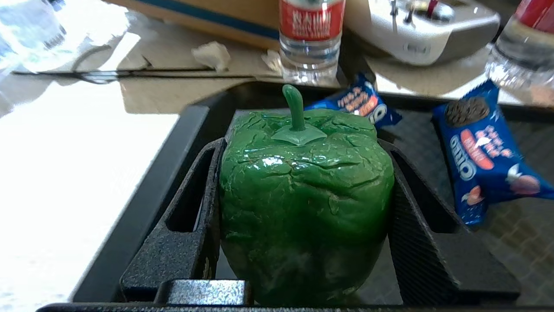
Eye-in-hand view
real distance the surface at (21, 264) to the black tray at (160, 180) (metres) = 0.122
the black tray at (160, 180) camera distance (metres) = 0.218
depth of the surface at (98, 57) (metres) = 0.396
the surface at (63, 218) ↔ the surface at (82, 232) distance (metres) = 0.026
